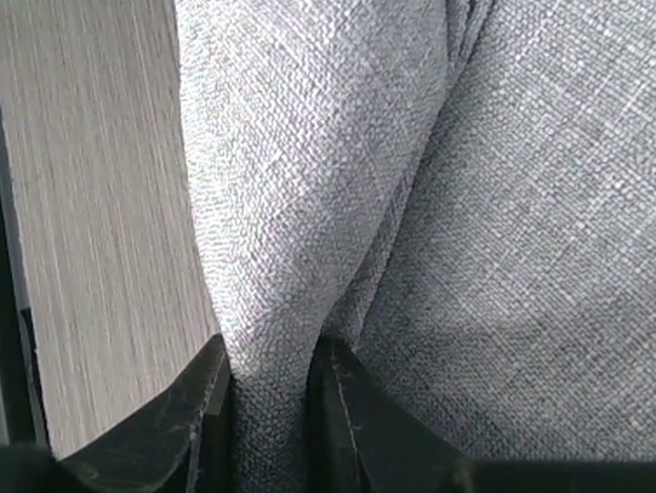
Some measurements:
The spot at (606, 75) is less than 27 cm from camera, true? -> yep
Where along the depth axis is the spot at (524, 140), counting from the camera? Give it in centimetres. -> 12.1 cm
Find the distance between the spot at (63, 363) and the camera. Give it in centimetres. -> 24.9 cm
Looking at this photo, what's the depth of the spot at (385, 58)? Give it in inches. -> 4.5 in
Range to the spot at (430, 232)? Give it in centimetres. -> 13.4 cm
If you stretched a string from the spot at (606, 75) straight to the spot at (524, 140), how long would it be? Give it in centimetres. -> 1.6 cm
